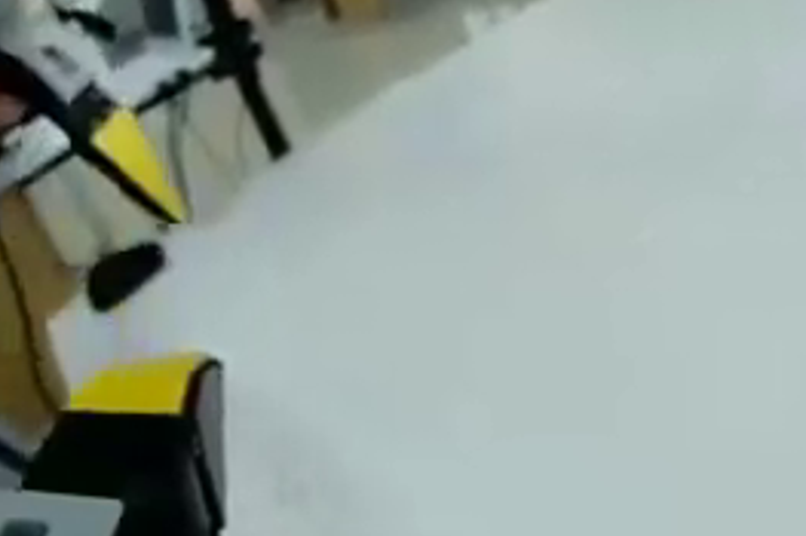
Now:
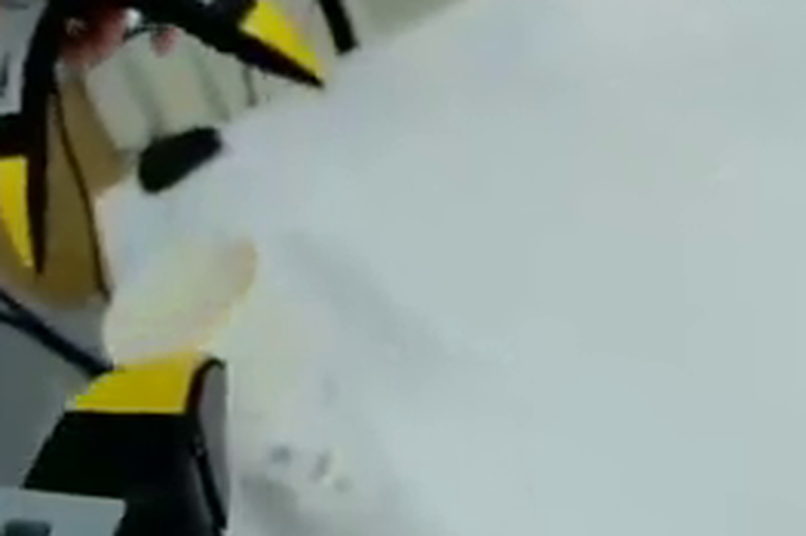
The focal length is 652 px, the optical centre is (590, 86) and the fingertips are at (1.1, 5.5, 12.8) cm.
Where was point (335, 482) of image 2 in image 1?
out of view
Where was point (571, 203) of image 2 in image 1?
[507, 281]
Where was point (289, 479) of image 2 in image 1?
out of view
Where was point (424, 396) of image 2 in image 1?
[380, 486]
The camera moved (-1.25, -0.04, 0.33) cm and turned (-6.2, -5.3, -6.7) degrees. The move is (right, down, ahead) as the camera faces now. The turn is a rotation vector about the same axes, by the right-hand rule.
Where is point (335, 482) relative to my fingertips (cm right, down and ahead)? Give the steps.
In image 1: out of view, so can't triangulate
Estimated depth ≈ 22.8 cm
Right of the camera ≈ -11.0 cm
Down from the camera ≈ 17.2 cm
Offset = (right, down, depth) - fingertips = (-11.0, 17.2, 22.8) - (1.1, 5.5, 12.8) = (-12.1, 11.7, 10.0) cm
Between the fingers? no
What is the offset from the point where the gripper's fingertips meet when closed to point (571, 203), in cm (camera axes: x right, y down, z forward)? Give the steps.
In image 1: (507, 281)
Lens distortion: too large to triangulate
Estimated depth ≈ 38.9 cm
Right of the camera = (x - centre x) · depth / focal length = (571 - 590) · 38.9 / 652 = -1.1 cm
Down from the camera = (y - centre y) · depth / focal length = (203 - 86) · 38.9 / 652 = 7.0 cm
Offset = (right, down, depth) - fingertips = (-1.1, 7.0, 38.9) - (1.1, 5.5, 12.8) = (-2.2, 1.5, 26.1) cm
Between the fingers? no
